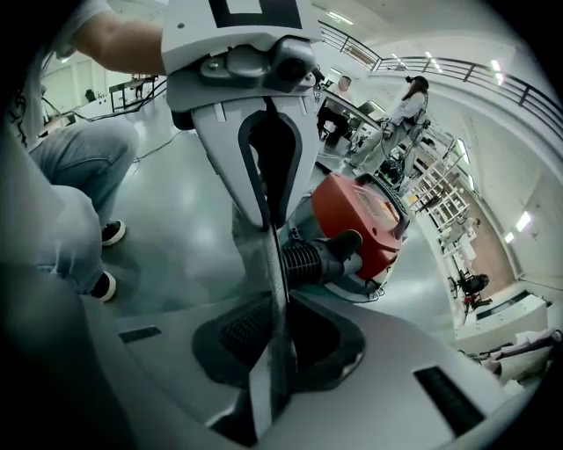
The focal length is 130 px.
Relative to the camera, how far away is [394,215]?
25.4 cm

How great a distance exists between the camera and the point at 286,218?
11.4 cm

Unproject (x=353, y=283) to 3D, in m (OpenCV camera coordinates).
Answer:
(0.117, 0.097, 0.194)

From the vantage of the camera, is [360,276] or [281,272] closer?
[281,272]

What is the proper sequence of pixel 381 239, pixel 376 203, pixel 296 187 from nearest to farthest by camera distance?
pixel 296 187 → pixel 381 239 → pixel 376 203

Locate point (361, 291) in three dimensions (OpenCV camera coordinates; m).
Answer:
(0.145, 0.122, 0.207)

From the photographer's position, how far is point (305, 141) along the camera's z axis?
98mm

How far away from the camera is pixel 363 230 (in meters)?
0.160

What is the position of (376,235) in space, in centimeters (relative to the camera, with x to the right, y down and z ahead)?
(12.7, 1.5, 15.8)

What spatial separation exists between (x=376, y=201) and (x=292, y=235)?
0.194 meters

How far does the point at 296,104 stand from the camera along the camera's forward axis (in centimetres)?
8.3

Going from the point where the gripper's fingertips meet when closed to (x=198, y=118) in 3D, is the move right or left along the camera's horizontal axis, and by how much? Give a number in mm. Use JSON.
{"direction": "left", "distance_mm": 44}

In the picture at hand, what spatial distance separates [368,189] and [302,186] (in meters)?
0.233

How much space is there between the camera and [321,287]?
0.195m

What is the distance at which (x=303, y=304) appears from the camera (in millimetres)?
87

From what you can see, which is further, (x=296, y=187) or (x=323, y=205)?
(x=323, y=205)

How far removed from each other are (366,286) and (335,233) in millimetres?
118

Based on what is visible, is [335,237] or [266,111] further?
[335,237]

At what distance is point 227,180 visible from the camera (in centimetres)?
8.1

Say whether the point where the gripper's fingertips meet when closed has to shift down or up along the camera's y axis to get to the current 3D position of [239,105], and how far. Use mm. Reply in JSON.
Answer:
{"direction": "up", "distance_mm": 130}

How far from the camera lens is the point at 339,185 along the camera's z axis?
19.5cm

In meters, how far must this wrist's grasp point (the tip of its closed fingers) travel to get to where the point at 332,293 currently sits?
0.141

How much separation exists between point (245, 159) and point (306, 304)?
0.108 meters

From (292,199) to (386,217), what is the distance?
0.222 meters

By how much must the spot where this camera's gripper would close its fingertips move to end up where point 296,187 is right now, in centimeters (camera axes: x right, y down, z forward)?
(1.8, -8.4, 0.2)

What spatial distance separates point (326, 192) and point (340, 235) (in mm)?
85

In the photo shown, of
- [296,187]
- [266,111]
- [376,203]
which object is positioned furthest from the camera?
[376,203]
